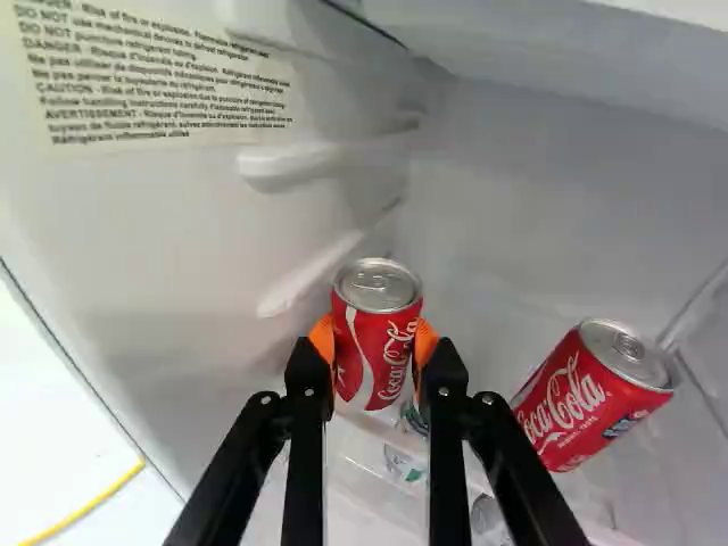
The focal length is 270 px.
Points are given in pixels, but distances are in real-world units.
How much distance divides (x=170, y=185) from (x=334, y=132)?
108 millimetres

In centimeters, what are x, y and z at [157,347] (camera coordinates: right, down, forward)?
(-9.2, 2.6, 11.2)

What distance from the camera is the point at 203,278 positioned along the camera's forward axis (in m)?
0.120

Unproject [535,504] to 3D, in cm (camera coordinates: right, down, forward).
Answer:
(5.0, 6.9, 8.4)

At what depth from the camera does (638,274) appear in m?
0.322

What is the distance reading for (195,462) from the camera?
0.160m

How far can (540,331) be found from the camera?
0.406 metres

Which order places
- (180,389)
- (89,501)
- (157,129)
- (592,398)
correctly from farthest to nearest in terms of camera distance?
(89,501), (592,398), (180,389), (157,129)

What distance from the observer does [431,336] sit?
0.170 meters

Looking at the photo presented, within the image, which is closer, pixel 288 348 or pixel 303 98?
pixel 303 98

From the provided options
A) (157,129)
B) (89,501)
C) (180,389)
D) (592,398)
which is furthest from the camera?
(89,501)

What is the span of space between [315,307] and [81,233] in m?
0.159

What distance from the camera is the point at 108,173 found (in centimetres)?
7.7

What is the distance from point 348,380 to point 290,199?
0.117 metres

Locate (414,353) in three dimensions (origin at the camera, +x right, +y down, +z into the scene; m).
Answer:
(0.024, 0.042, 0.168)

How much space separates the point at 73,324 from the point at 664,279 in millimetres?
495

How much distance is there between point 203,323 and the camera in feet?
0.423

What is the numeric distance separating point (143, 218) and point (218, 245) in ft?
0.106

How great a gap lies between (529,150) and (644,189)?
125 millimetres

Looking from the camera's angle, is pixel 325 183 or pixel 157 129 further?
pixel 325 183

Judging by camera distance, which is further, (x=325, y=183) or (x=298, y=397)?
(x=325, y=183)

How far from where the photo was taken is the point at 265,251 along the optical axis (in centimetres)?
15.1

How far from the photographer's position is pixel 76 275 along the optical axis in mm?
79
